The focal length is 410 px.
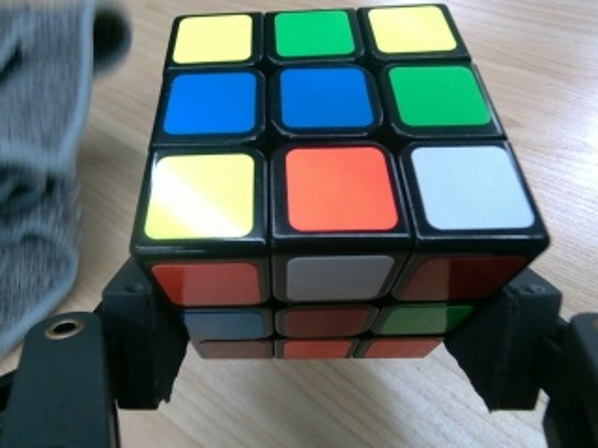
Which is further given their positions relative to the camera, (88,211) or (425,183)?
(88,211)

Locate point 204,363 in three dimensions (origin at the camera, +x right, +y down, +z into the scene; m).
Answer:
(-0.036, 0.052, 0.150)

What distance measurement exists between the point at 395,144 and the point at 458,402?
0.11 metres

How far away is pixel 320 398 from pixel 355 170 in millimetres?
103

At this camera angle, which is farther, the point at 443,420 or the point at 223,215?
the point at 443,420

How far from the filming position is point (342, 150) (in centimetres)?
6.7

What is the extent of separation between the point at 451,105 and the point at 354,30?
0.084 feet

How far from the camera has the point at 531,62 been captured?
25.2 cm

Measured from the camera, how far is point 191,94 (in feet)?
0.24

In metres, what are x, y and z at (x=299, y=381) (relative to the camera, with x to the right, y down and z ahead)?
(0.000, 0.056, 0.145)

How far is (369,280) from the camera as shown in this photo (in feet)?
0.22

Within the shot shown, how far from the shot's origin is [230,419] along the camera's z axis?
5.43 inches

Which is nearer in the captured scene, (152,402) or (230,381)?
(152,402)

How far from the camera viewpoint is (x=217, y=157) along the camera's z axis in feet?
0.21

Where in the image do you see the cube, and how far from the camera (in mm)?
[331, 120], 69 mm

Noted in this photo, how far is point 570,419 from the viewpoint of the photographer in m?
0.07

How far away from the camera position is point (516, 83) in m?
0.24

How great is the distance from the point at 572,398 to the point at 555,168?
166mm
